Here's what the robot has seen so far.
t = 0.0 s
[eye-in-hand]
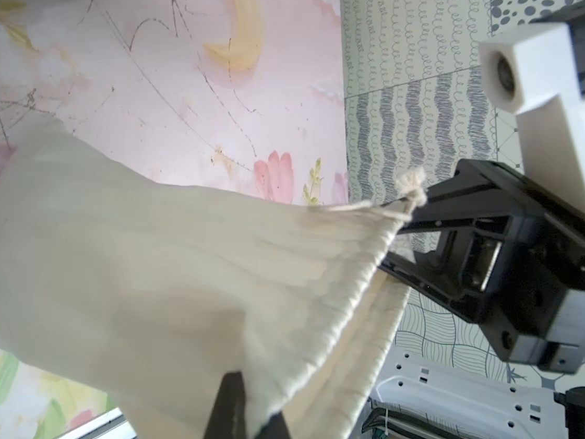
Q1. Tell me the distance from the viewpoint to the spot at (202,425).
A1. 109 millimetres

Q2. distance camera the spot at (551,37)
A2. 151 millimetres

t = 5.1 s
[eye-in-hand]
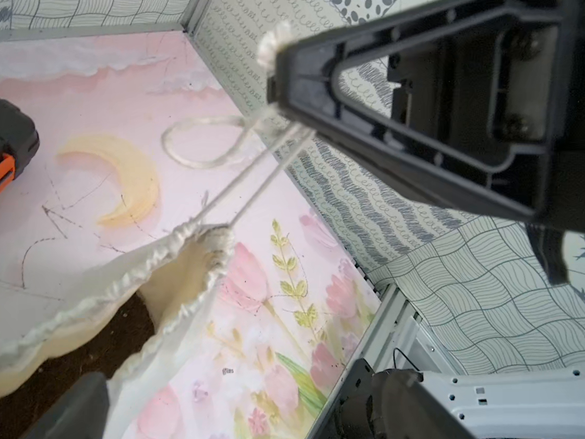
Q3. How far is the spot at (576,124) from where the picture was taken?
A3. 111 millimetres

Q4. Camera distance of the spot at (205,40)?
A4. 820 millimetres

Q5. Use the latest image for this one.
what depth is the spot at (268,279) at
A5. 597 millimetres

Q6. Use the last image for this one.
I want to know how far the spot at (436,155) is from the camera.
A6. 106 millimetres

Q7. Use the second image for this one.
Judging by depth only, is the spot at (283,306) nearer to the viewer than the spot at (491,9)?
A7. no

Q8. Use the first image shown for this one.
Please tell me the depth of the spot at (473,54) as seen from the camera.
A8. 695 millimetres

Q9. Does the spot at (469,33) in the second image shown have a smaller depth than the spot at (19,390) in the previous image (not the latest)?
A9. yes

